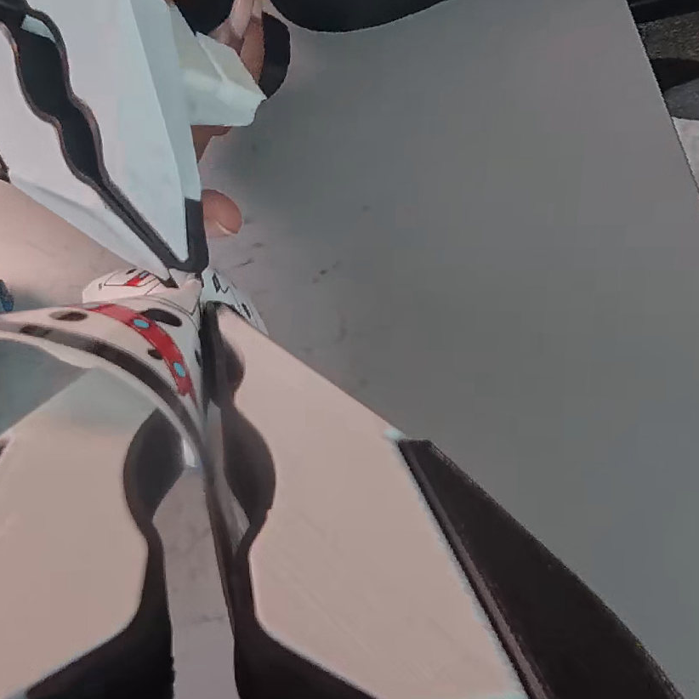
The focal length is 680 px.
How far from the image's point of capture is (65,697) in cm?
5.9

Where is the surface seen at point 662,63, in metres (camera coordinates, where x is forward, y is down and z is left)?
(0.382, -0.138, -0.144)

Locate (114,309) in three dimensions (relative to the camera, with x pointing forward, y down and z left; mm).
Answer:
(109, -6, 41)

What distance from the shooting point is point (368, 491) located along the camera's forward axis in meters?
0.090

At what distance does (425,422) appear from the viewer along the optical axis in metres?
0.230

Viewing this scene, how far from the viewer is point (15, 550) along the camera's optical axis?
0.237 feet

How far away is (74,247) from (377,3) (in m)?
0.162

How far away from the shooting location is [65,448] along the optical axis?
8.9cm

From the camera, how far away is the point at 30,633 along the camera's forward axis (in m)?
0.063

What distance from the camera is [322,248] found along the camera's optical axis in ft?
0.865

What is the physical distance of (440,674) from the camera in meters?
0.068
